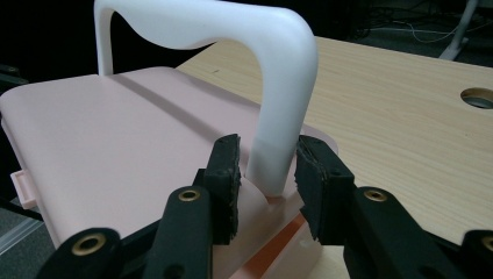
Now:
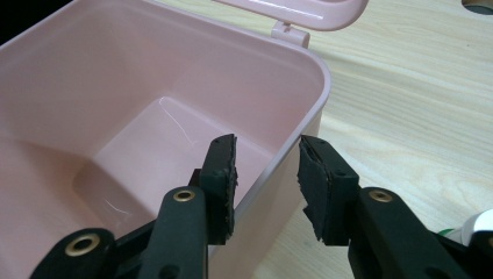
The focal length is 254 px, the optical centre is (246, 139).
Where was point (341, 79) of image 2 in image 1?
[354, 157]
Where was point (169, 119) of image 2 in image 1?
hidden
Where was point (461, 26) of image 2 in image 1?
[459, 117]
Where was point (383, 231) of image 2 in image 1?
on the gripper
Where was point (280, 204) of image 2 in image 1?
[297, 267]
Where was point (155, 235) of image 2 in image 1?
on the gripper
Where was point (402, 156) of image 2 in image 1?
hidden
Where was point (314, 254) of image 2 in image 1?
out of view
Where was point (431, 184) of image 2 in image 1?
hidden
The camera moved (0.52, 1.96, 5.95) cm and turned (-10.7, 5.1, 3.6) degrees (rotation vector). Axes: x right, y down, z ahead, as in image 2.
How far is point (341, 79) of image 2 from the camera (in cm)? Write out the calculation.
In image 1: (354, 157)
Lens distortion: small
With the camera's turn undone = (354, 157) rotated by (10.7, -5.1, -3.6) degrees = (328, 104)
Disparity in y = 104 - 79 = 25 px
Pixels from centre = 104 - 139 = -35 px
Depth = (focal length · move down - pixels from centre · move ahead) / disparity = (254 · 1.96 - (-35) · 5.95) / 25 = (497.84 - (-208.25)) / 25 = 706.09 / 25 = 28.2 cm
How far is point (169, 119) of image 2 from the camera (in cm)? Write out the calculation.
In image 1: hidden, so can't triangulate
Depth ≈ 28.2 cm
